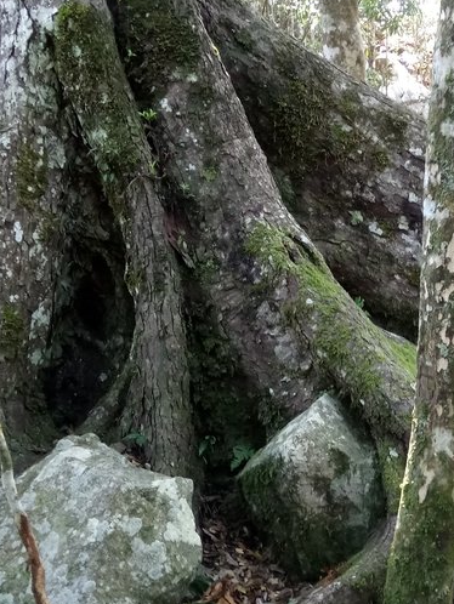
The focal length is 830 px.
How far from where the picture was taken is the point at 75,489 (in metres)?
4.09

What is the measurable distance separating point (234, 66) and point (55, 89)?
1.43 meters

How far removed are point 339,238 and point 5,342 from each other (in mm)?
2564

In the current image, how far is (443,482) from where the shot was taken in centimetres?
295

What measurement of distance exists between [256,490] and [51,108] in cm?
268

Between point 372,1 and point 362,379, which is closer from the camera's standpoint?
point 362,379

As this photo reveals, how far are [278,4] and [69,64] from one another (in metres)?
8.76

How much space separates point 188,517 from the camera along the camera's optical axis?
4.14 meters

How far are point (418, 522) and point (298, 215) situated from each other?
3469mm

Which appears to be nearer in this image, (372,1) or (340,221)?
(340,221)

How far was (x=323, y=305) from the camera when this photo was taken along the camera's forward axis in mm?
5035

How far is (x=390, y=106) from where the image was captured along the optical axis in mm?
6430

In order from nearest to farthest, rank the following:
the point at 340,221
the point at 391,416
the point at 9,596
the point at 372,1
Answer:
1. the point at 9,596
2. the point at 391,416
3. the point at 340,221
4. the point at 372,1

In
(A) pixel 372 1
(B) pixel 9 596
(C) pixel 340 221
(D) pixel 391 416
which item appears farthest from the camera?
(A) pixel 372 1

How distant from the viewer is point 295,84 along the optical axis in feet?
20.2

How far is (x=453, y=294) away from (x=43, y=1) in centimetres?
364

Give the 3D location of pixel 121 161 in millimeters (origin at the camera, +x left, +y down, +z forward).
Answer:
(650, -877, 5201)

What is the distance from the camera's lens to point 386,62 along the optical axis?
14.4 metres

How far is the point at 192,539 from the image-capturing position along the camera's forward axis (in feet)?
13.4

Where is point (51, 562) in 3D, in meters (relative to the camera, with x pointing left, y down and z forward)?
(0.78, 1.17, 3.81)

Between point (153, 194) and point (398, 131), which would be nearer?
point (153, 194)

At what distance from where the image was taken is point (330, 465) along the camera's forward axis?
455cm

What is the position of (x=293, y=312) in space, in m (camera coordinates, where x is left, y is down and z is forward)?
(-0.41, 0.06, 5.05)
